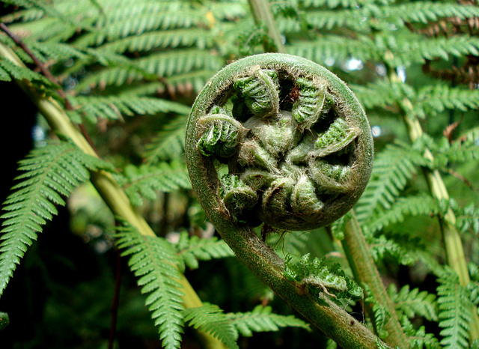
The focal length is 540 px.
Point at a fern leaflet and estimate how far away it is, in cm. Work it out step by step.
Location: (124, 106)
Endpoints: (76, 106), (188, 108)
Apparent size = √((188 - 76)² + (108 - 106)²) = 112 px
True size ≈ 6.9 cm
Depth = focal length · true size / apparent size = 540 · 6.9 / 112 = 33.3 cm
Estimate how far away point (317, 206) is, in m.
0.211
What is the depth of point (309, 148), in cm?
21.7
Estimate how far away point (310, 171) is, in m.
0.213
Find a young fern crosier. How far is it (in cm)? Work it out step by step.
Location: (280, 170)
Endpoints: (253, 55), (338, 343)
Apparent size = √((338 - 253)² + (343 - 55)²) = 300 px
True size ≈ 12.0 cm
Depth = focal length · true size / apparent size = 540 · 12.0 / 300 = 21.6 cm
